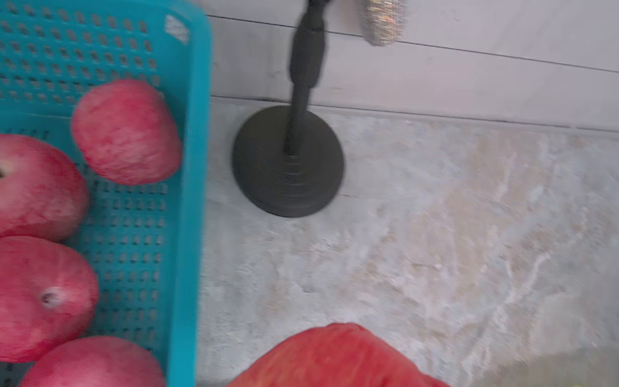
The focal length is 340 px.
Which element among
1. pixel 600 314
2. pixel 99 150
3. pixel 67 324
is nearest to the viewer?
pixel 67 324

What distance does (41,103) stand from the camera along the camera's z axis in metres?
0.330

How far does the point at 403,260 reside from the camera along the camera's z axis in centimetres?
32.6

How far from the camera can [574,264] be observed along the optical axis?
13.83 inches

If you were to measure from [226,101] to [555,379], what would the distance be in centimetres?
42.2

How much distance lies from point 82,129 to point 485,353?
1.239 ft

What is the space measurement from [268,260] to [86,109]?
168 mm

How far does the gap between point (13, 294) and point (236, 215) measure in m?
0.157

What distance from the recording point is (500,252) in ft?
1.131

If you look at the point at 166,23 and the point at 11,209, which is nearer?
the point at 11,209

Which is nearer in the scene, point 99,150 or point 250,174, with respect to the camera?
point 99,150

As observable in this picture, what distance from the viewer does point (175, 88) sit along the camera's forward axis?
31.3 cm

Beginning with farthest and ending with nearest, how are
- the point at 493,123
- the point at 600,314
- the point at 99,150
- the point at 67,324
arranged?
the point at 493,123, the point at 600,314, the point at 99,150, the point at 67,324

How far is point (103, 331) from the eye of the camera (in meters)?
0.266

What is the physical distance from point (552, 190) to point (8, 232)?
513 mm

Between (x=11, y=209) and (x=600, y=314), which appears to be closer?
(x=11, y=209)

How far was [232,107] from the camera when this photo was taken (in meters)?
0.372

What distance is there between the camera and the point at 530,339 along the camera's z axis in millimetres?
308

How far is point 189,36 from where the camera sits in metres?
0.281

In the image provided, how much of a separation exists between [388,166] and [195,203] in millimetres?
221

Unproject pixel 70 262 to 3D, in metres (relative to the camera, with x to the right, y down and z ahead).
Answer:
(-0.156, 0.044, 0.240)

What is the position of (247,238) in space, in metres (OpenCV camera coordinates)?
(-0.055, 0.040, 0.315)

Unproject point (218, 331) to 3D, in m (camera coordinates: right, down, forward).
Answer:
(-0.074, 0.107, 0.277)
